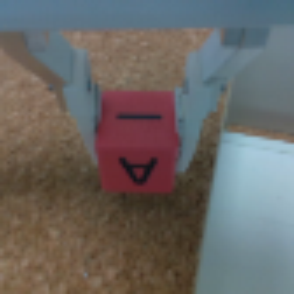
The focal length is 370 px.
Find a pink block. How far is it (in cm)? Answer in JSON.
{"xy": [138, 141], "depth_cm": 17.8}
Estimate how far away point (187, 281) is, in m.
0.17
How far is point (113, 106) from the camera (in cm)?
19.2
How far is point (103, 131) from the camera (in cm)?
18.2
